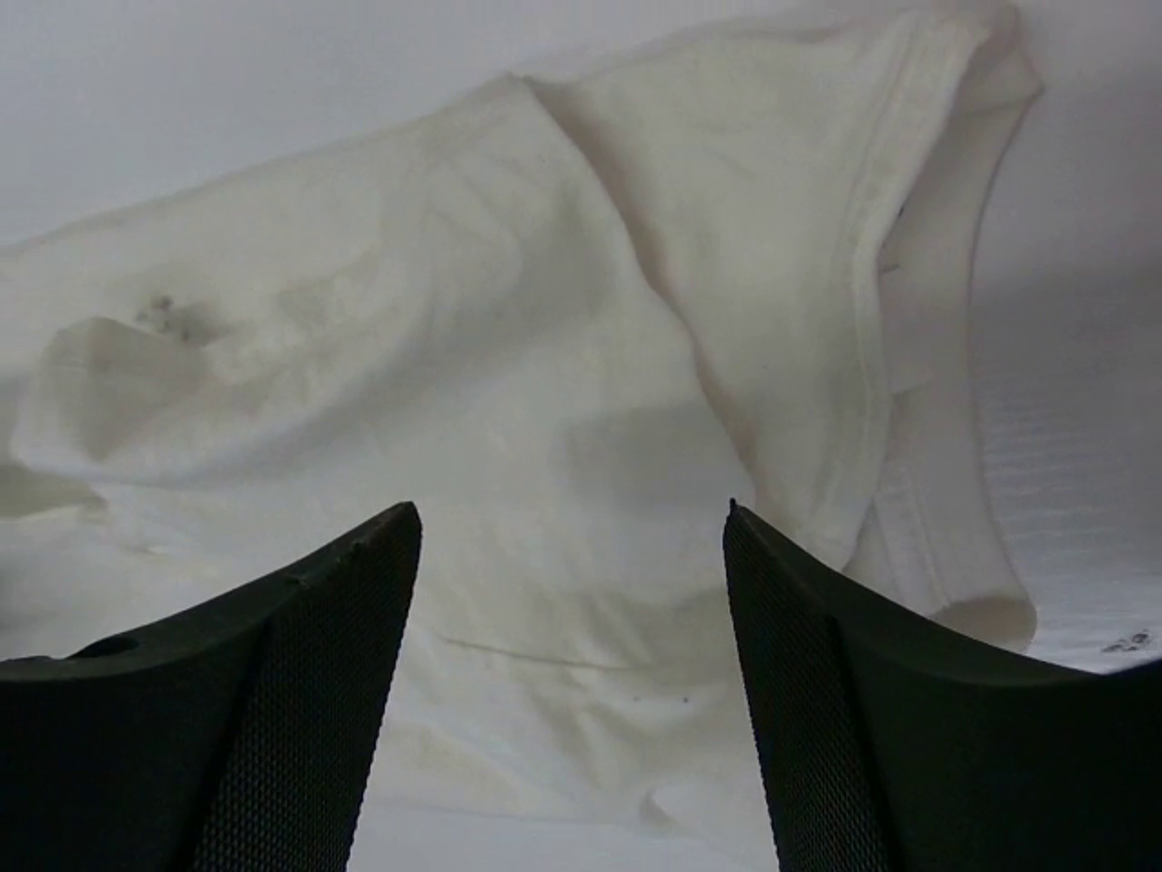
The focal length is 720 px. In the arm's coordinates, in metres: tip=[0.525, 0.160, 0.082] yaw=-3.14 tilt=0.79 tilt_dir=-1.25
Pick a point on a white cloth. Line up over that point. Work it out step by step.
White cloth: pixel (563, 317)
Going straight down, the gripper lands at: (645, 469)
Error right in the image: about -0.024 m
Error up in the image: about 0.044 m
Image right, in the arm's axes = (cos(yaw), sin(yaw)) = (cos(-3.14), sin(-3.14)) = (-1.000, -0.002)
Image up, in the arm's axes = (-sin(yaw), cos(yaw)) = (0.002, -1.000)
Move = error right * image right + error up * image up = -0.024 * (-1.000, -0.002) + 0.044 * (0.002, -1.000) = (0.024, -0.044) m
New position = tip + move = (0.525, 0.160) + (0.024, -0.044) = (0.549, 0.116) m
Distance to move = sqrt(0.024^2 + (-0.044)^2) = 0.050 m
Lined up already (within 0.02 m)? 0.050 >= 0.02, so no
